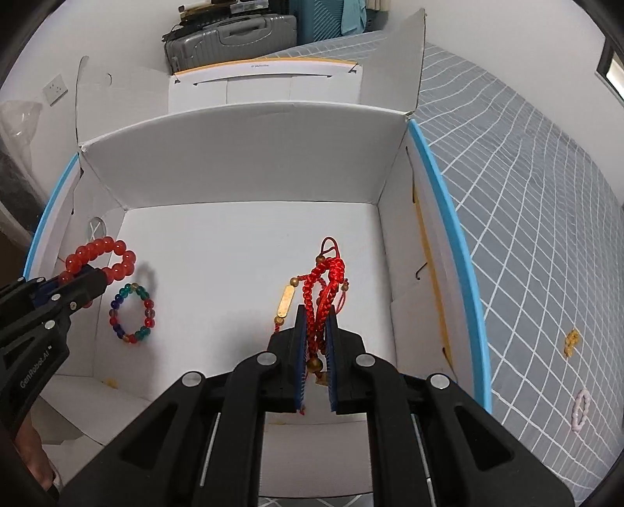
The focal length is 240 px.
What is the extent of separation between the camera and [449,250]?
11.7 cm

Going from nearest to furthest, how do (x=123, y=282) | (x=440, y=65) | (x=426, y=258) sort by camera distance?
(x=426, y=258)
(x=123, y=282)
(x=440, y=65)

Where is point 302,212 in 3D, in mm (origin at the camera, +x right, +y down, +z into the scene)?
(-16, -44, 250)

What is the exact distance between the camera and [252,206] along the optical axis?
250mm

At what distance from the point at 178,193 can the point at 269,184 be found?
108mm

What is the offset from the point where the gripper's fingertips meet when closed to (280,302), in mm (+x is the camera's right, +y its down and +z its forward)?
(-34, 5, 76)

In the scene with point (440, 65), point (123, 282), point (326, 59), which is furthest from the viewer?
point (440, 65)

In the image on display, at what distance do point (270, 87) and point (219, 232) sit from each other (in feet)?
0.868

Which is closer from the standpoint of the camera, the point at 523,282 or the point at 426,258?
the point at 426,258

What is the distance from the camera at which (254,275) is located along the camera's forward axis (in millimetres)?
217

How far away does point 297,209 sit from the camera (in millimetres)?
251

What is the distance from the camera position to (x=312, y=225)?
0.244 metres

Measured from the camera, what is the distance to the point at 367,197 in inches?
9.91

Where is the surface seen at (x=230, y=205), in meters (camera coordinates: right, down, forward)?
(-0.097, -0.054, 0.250)

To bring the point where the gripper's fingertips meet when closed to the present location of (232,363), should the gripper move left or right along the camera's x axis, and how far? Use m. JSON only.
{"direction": "left", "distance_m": 0.075}

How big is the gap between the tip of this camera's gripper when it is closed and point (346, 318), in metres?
0.081

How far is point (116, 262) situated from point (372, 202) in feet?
1.024

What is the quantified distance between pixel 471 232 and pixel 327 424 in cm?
27.0

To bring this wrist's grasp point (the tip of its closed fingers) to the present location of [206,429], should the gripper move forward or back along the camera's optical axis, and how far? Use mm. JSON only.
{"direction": "back", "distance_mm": 76}

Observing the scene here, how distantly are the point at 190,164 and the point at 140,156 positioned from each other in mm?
57

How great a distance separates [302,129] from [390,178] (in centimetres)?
9.4

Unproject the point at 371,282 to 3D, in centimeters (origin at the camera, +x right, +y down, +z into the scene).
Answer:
(5.0, 2.6, 22.1)

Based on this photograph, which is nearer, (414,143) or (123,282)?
(414,143)

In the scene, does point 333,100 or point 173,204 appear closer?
point 173,204

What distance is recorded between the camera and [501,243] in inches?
10.26

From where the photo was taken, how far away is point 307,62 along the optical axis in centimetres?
30.1

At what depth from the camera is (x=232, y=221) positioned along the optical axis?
241mm
